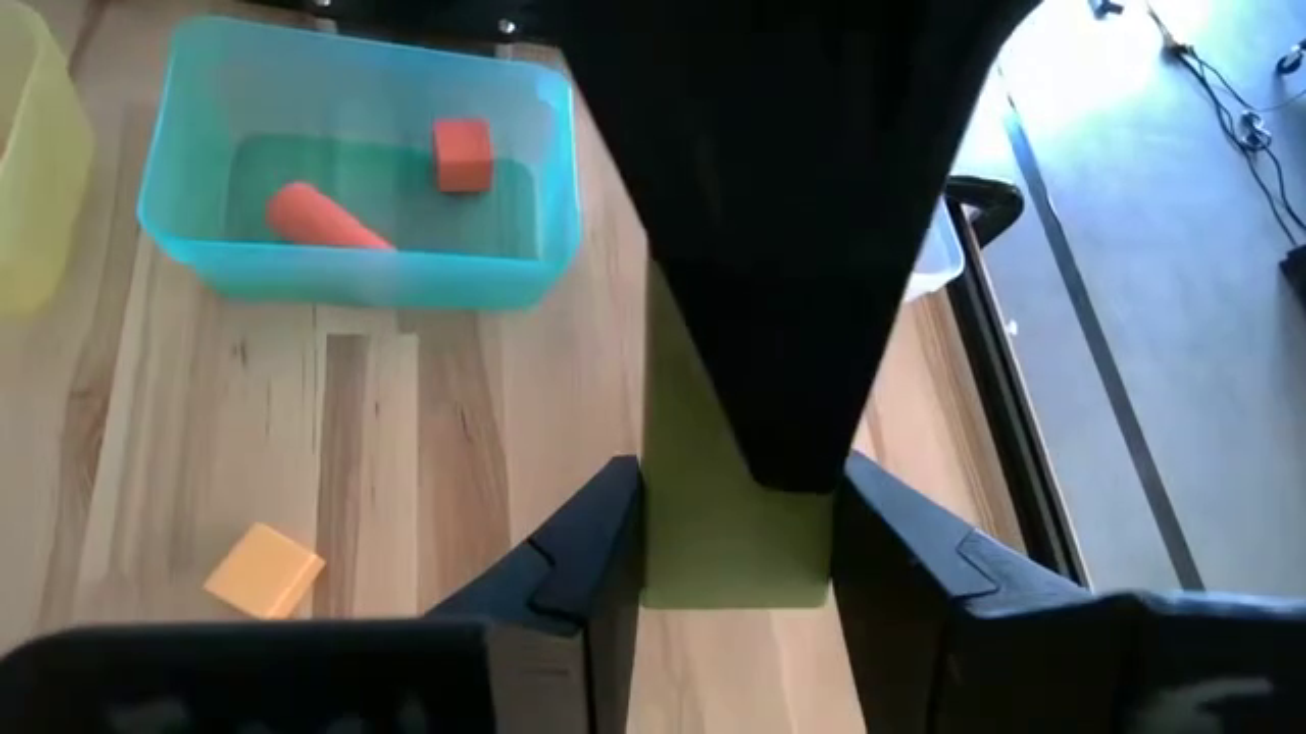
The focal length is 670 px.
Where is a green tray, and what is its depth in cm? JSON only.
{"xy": [349, 194], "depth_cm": 37.4}
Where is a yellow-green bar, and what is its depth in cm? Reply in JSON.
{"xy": [737, 518], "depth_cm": 9.7}
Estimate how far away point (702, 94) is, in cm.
6.3
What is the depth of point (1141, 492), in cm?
163.2
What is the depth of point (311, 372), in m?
0.33
